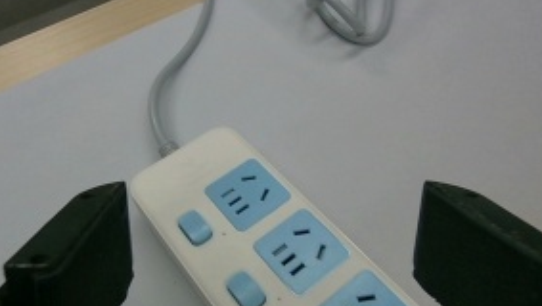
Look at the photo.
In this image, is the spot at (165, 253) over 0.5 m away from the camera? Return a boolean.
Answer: False
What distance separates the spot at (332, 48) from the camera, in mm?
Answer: 345 mm
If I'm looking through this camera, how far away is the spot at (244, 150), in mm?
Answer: 236 mm
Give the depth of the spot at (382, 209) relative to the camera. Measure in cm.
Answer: 24.6 cm
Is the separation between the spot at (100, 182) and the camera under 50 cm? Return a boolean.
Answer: True
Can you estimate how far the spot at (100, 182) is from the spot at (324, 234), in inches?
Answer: 5.9 in
